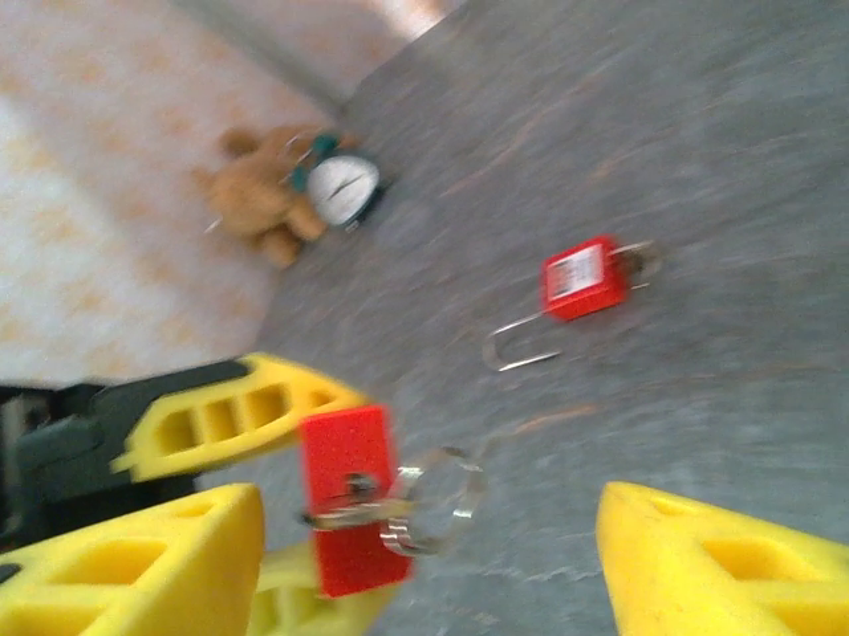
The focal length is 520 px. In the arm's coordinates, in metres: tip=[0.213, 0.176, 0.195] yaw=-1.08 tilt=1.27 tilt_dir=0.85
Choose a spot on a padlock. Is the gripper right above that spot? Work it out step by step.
Padlock: at (588, 278)
Where the gripper would land: (797, 611)
Error right in the image ≈ -0.036 m
Error up in the image ≈ 0.170 m
Image right, in the arm's axes = (cos(yaw), sin(yaw)) = (cos(-1.08), sin(-1.08)) = (0.471, -0.882)
Image up, in the arm's axes = (-sin(yaw), cos(yaw)) = (0.882, 0.471)
Move = error right × image right + error up × image up = -0.036 × (0.471, -0.882) + 0.170 × (0.882, 0.471) = (0.133, 0.112) m
New position = tip + move = (0.213, 0.176) + (0.133, 0.112) = (0.346, 0.288) m
Length of the move = √(0.133² + 0.112²) = 0.174 m
Lined up (within 0.02 m)? 0.174 ≥ 0.02, so no
